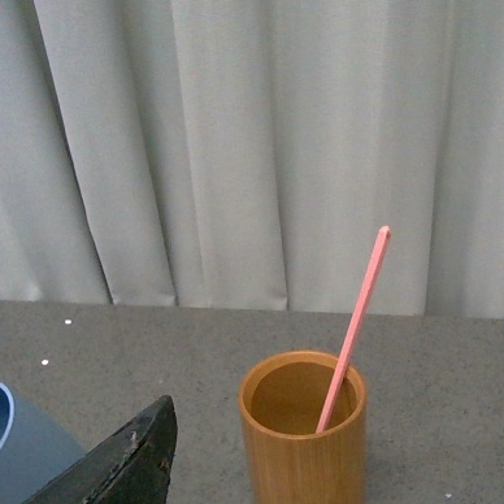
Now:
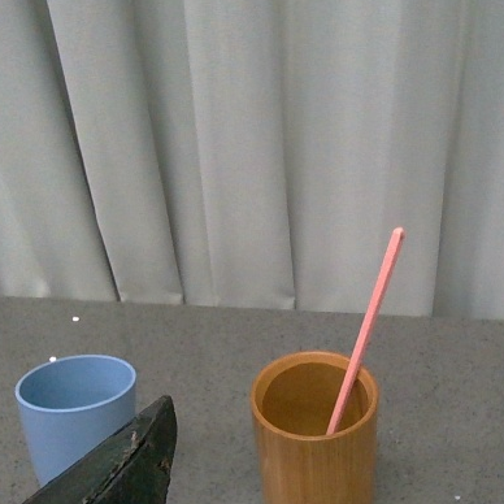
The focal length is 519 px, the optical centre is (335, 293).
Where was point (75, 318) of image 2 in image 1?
[68, 321]
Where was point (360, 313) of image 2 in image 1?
[350, 313]
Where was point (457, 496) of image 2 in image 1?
[449, 494]
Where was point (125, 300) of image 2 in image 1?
[117, 303]
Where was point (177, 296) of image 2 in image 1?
[169, 298]
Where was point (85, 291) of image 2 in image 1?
[77, 294]
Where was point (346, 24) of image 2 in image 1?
[334, 24]
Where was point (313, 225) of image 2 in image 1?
[305, 225]
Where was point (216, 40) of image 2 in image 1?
[204, 42]
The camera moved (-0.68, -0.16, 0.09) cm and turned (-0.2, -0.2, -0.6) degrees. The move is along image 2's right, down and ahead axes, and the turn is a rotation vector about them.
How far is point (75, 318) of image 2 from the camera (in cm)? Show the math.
Match in image 1: (68, 321)
Lens distortion: small
Corrected for the turn = (68, 321) rotated by (0.2, 0.2, 0.6) degrees = (70, 316)
Parallax in x = 70 − 75 = -5 px, too small to triangulate
Estimated depth ≈ 61.9 cm
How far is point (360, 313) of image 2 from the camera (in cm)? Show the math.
Match in image 1: (350, 313)
Lens distortion: small
Corrected for the turn = (350, 313) rotated by (0.2, 0.2, 0.6) degrees = (352, 311)
Parallax in x = 352 − 360 = -8 px, too small to triangulate
Estimated depth ≈ 63.5 cm
